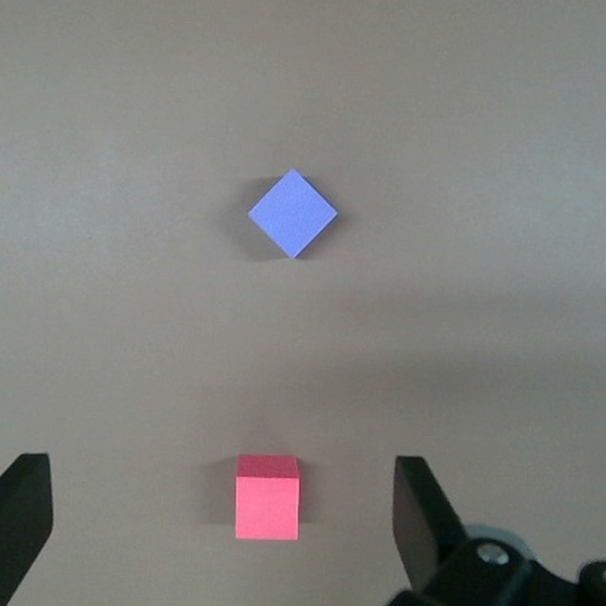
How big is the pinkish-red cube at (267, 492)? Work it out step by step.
Physical size: about 7.8 cm
Edge pixels: (267, 456), (267, 539)
Size in pixels = 539 - 456 = 83 px
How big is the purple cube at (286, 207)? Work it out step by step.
Physical size: about 6.0 cm
Edge pixels: (269, 190), (315, 236)
Size in pixels = sqrt((315 - 269)^2 + (236 - 190)^2) = 65 px
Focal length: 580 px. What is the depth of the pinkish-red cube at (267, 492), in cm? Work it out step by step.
Depth = focal length * physical size / size in pixels = 580 * 7.8 / 83 = 54.5 cm
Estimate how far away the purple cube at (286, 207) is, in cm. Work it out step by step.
Depth = focal length * physical size / size in pixels = 580 * 6.0 / 65 = 53.5 cm
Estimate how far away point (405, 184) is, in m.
0.602
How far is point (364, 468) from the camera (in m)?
0.615
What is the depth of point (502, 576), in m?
0.098
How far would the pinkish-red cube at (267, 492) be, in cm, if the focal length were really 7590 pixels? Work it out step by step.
Depth = focal length * physical size / size in pixels = 7590 * 7.8 / 83 = 713.3 cm
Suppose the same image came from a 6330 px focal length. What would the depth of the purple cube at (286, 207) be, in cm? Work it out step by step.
Depth = focal length * physical size / size in pixels = 6330 * 6.0 / 65 = 584.3 cm
